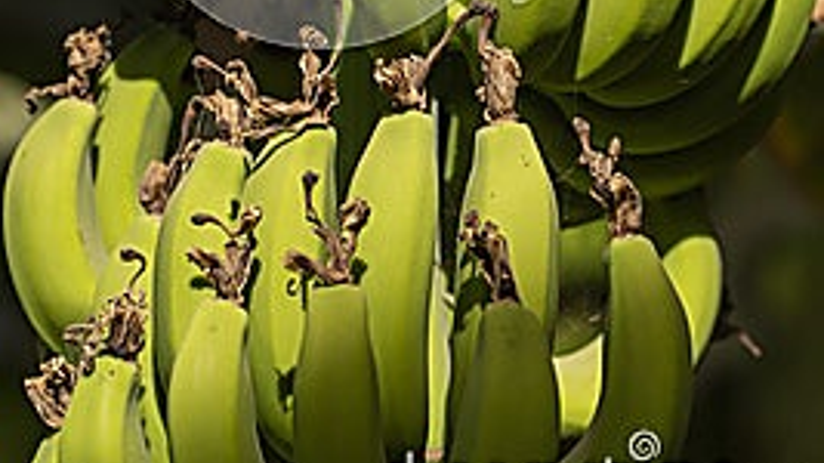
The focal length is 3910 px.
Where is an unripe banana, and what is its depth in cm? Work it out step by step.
Pixel: (399, 251)
Edge pixels: (399, 60), (399, 455)
Span in the image = 455 - 60 = 395 px
Physical span ≈ 15.0 cm
Depth = focal length × physical span / span in the image = 3910 × 15.0 / 395 = 148.5 cm
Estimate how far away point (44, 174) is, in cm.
162.0
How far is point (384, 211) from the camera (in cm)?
148.6
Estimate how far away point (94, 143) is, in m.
1.644
